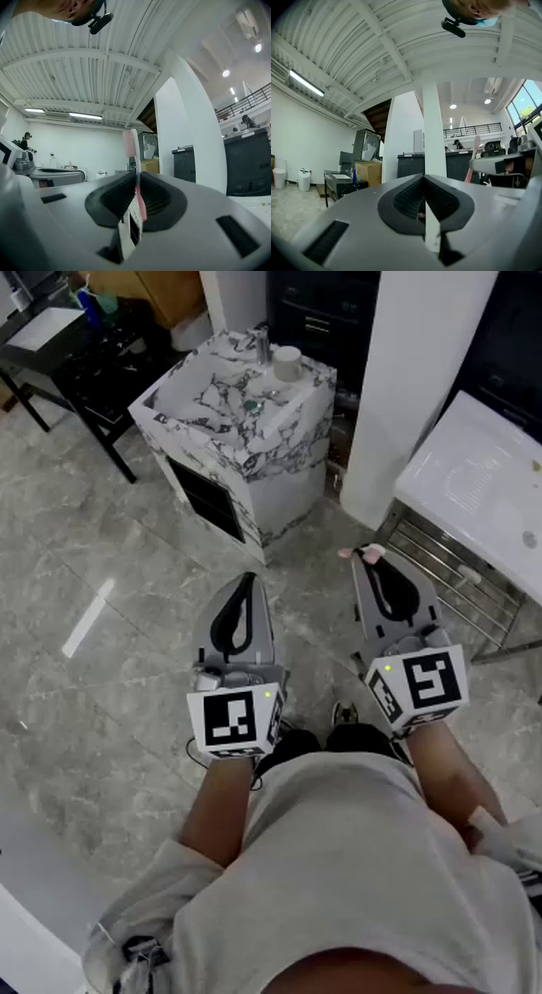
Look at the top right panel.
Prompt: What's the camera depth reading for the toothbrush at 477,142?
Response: ~0.13m

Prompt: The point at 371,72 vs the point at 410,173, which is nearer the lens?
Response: the point at 410,173

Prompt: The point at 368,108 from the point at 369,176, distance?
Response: ~1.95m

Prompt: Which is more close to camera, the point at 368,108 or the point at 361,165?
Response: the point at 361,165

